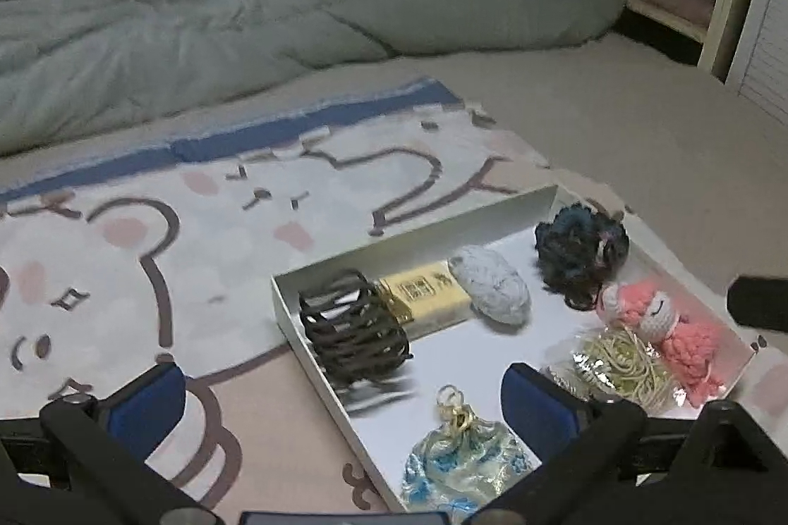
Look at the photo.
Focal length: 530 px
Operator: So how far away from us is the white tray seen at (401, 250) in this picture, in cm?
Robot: 45.4 centimeters
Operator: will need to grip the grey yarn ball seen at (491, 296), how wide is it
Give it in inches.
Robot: 1.8 inches
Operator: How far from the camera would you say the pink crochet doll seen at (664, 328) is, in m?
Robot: 0.375 meters
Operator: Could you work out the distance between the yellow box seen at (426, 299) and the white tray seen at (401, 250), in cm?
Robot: 5.7 centimeters
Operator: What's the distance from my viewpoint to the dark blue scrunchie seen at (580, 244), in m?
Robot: 0.432 meters
